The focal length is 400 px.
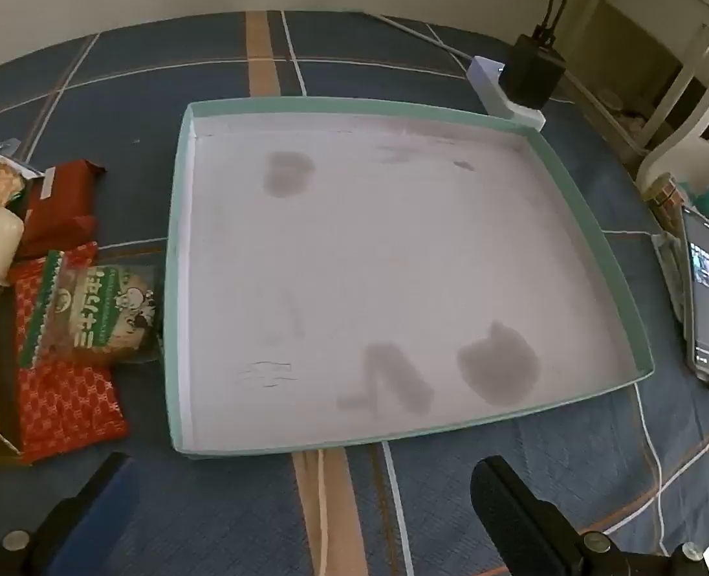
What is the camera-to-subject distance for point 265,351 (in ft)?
0.628

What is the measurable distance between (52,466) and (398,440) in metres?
0.174

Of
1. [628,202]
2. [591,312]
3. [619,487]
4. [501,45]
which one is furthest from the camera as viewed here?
[501,45]

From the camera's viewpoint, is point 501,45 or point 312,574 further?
point 501,45

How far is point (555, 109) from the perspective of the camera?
1.374ft

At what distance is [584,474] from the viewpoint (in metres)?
0.195

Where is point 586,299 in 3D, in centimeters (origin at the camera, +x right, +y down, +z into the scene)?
(17.3, 0.3, 25.9)

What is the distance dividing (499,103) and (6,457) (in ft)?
1.523

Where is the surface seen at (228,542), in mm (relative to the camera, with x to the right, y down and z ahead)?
(-53, 111, 142)

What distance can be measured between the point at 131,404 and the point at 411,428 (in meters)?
0.139

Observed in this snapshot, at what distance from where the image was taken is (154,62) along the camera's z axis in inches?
12.51

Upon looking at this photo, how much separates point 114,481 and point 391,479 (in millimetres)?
133

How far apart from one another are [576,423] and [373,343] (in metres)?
0.140

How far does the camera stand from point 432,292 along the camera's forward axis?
23.1 centimetres

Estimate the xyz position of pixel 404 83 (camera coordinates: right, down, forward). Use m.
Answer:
(0.055, -0.203, 0.357)

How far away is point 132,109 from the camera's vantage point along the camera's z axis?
274 millimetres

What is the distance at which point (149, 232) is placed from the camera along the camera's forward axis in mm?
215

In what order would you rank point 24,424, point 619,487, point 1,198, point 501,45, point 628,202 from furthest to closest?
point 501,45
point 628,202
point 619,487
point 1,198
point 24,424

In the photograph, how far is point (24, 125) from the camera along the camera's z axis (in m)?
0.251

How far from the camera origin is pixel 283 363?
0.625ft

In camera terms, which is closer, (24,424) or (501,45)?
(24,424)

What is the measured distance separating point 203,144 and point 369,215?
0.128 meters

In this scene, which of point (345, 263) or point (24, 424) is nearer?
point (24, 424)
